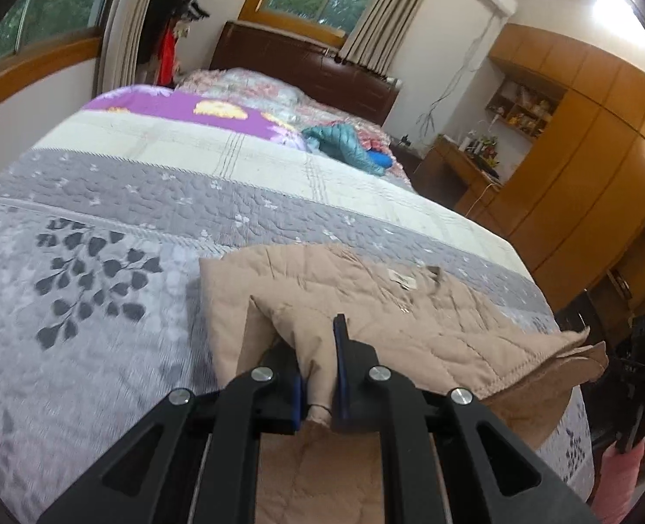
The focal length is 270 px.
Give me the range from the camera to the surface at column 497, row 175. Use centimetres.
About 211 cm from the camera.
Report the depth value at the surface at column 184, row 391. Use centimetres.
Somewhere near 7 cm.
So how far away from us is the surface at column 204, row 51 in this picture? Use centimetres.
The camera is 166 cm from the surface at column 204, row 51.
How far is the surface at column 411, row 320 from where the picture was taken? Use centimetres.
Depth: 32 cm.
farther from camera: the surface at column 279, row 291 or the surface at column 118, row 99?
The farther one is the surface at column 118, row 99.
What's the distance between the surface at column 497, row 175 and the surface at column 279, row 291? Use centimetres.
271 cm
Along the viewing direction, how far away is the surface at column 301, row 40? Use centimetres.
Roughly 174 cm from the viewpoint.
